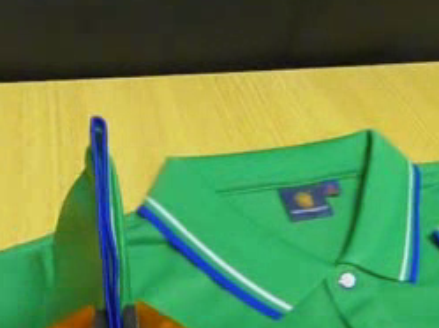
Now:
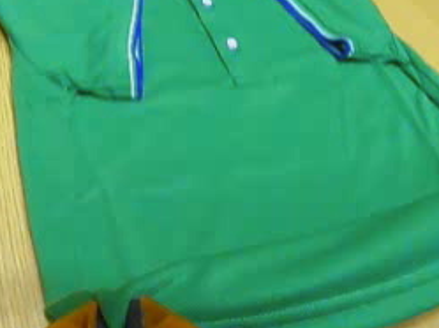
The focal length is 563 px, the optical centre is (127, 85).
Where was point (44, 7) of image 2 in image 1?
out of view
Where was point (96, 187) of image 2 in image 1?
out of view
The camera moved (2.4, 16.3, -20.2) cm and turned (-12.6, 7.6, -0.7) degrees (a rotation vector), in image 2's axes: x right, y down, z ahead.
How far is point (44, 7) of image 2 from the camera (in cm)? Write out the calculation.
Match in image 1: out of view, so can't triangulate
Estimated depth ~ 41.3 cm
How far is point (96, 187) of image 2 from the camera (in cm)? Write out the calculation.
Match in image 1: out of view, so can't triangulate
Estimated depth ~ 30.2 cm
